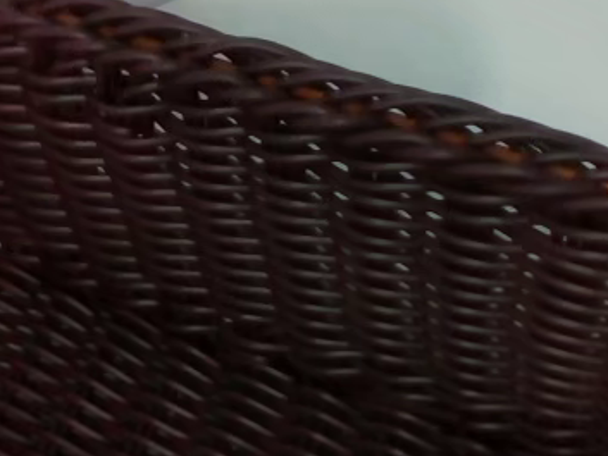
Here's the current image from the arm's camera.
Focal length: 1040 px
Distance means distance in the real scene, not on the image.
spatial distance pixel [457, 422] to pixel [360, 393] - 0.035 metres
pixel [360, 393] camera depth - 0.360 metres
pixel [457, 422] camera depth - 0.349 metres
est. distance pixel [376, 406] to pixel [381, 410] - 0.002 metres
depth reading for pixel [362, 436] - 0.356 metres
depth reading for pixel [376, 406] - 0.359 metres
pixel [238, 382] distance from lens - 0.373 metres
